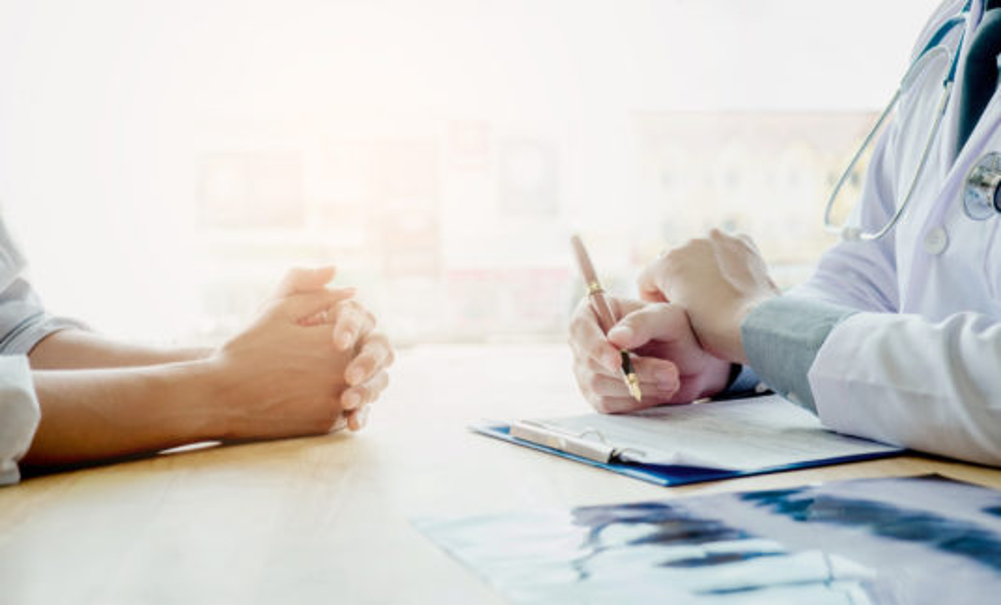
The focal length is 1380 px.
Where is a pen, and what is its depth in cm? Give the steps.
Position in the image: (604, 310)
Endpoints: (572, 236), (637, 400)
Span in the image = sqrt((637 - 572)^2 + (400 - 236)^2) = 176 px
Physical span: about 13.6 cm
Distance = focal length * physical span / span in the image = 1380 * 13.6 / 176 = 106.6 cm
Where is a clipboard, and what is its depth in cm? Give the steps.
Position in the image: (654, 471)
Endpoints: (471, 426), (901, 452)
Span in the image = sqrt((901 - 471)^2 + (452 - 426)^2) = 431 px
Physical span: about 26.5 cm
Distance = focal length * physical span / span in the image = 1380 * 26.5 / 431 = 84.8 cm
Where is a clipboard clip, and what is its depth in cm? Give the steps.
Position in the image: (568, 441)
Endpoints: (510, 426), (641, 452)
Span in the image = sqrt((641 - 510)^2 + (452 - 426)^2) = 134 px
Physical span: about 8.4 cm
Distance = focal length * physical span / span in the image = 1380 * 8.4 / 134 = 86.5 cm
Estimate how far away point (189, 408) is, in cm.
93.1
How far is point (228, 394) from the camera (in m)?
0.95
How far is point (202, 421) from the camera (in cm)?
93.5
